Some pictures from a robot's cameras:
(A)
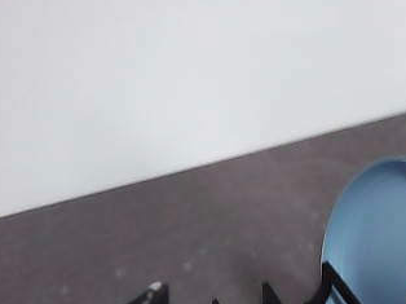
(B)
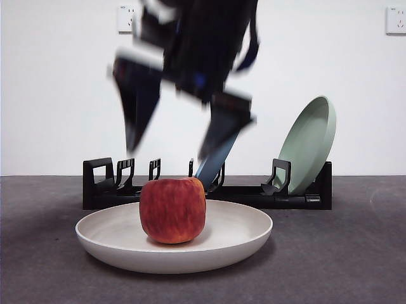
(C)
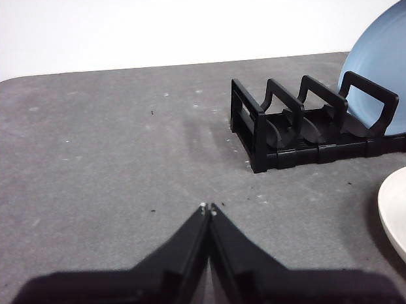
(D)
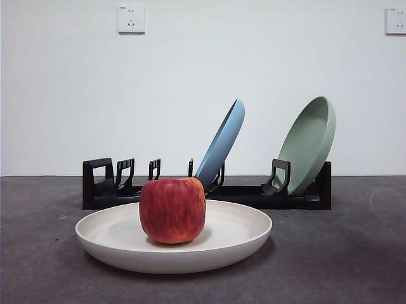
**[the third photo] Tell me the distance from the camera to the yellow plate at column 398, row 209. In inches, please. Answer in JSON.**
{"result_in": 10.9}

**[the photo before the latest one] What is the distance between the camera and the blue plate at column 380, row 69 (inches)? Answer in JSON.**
{"result_in": 17.0}

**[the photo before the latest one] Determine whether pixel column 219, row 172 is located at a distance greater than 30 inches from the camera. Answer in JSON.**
{"result": false}

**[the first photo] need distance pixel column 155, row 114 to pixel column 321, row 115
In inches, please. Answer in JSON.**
{"result_in": 10.7}

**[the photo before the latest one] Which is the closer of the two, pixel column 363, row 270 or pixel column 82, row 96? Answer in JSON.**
{"result": "pixel column 363, row 270"}

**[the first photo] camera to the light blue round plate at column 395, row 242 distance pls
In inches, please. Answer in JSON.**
{"result_in": 21.8}

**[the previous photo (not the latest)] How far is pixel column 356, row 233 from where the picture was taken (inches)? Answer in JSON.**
{"result_in": 10.6}

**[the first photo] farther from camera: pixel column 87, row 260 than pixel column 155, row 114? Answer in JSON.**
{"result": false}

